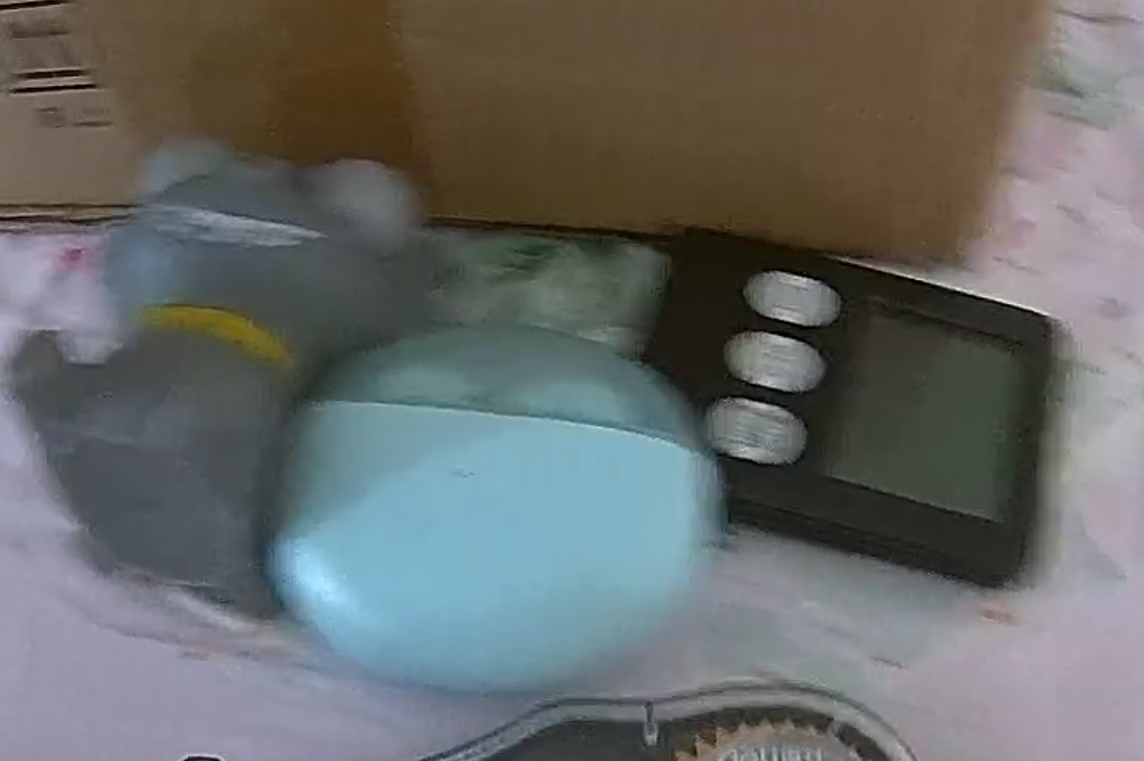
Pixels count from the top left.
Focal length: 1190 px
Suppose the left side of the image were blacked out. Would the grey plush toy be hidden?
yes
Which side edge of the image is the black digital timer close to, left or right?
right
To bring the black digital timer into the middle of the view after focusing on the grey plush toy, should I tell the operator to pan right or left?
right
